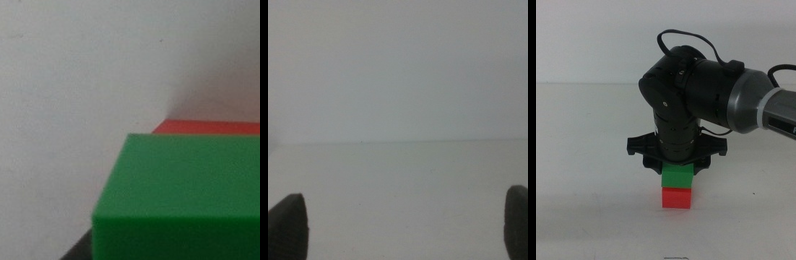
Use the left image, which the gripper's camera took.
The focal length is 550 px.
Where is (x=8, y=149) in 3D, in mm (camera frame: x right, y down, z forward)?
(-42, 7, 202)

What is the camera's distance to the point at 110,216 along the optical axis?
3.87 inches

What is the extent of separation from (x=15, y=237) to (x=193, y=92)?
0.082 meters

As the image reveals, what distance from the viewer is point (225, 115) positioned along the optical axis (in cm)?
19.1

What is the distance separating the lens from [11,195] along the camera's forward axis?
0.205 m

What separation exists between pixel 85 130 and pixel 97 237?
10.1 centimetres

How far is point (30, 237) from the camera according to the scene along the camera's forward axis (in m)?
0.206

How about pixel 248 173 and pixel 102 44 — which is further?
pixel 102 44

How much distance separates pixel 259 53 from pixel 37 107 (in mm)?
79

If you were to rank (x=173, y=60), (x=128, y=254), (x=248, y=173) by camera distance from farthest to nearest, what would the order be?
(x=173, y=60) → (x=248, y=173) → (x=128, y=254)

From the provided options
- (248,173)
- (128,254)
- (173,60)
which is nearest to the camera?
(128,254)

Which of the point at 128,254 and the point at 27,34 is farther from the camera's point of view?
the point at 27,34

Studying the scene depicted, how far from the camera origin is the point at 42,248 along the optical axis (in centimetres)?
20.6

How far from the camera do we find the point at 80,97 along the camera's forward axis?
7.73 inches

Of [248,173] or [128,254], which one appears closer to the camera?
[128,254]

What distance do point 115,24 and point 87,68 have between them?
1.8 cm

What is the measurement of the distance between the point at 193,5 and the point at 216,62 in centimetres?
2.1

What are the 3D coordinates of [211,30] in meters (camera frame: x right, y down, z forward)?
(0.028, -0.034, 0.187)

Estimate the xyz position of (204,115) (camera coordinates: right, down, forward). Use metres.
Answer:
(0.026, -0.005, 0.192)

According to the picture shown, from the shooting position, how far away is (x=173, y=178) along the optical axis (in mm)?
120

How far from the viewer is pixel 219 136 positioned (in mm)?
153

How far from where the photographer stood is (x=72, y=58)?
19.5 centimetres
